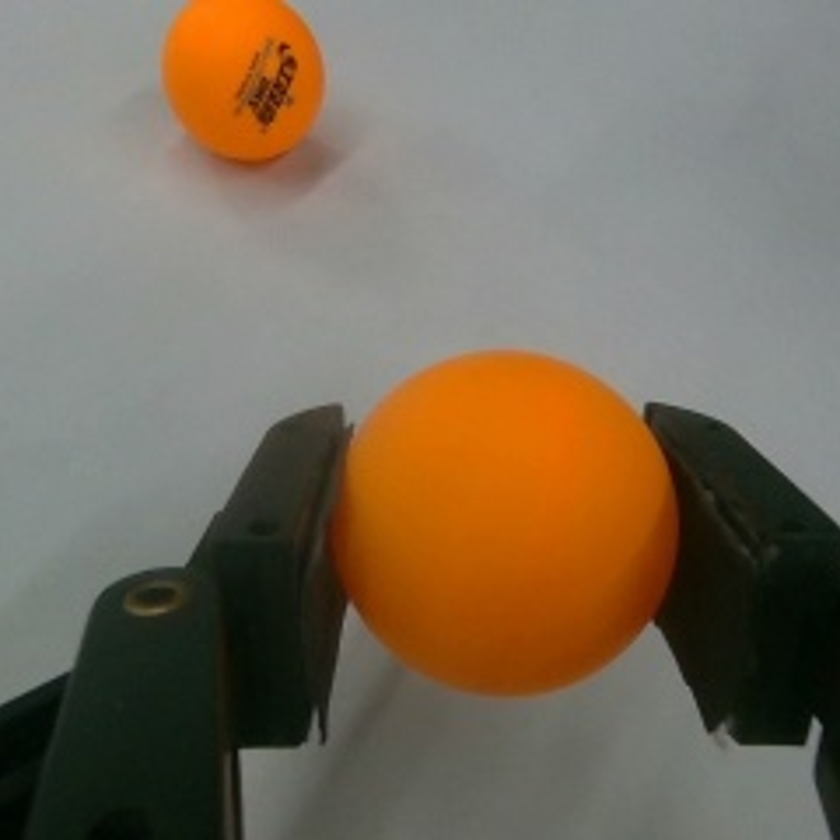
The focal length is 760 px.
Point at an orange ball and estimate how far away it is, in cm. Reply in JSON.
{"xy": [243, 57], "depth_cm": 17.4}
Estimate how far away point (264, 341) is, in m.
0.172
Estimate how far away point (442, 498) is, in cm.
6.5
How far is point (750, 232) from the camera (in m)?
0.219
